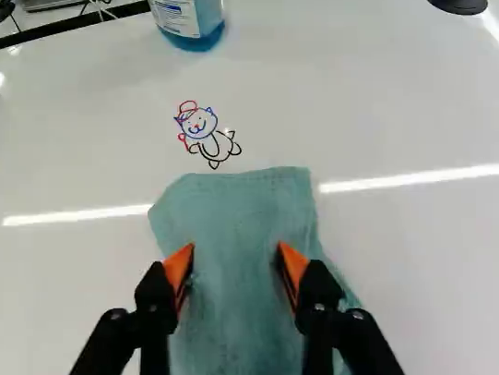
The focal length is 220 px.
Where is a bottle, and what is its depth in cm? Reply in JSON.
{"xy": [193, 13], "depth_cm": 27.4}
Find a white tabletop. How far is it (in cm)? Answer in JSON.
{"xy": [419, 277], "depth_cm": 18.9}
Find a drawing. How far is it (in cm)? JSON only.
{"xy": [206, 137], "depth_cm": 26.9}
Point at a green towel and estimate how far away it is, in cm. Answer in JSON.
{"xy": [235, 304], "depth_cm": 17.6}
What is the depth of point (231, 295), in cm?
17.9
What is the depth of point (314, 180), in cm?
23.3
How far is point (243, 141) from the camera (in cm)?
26.0
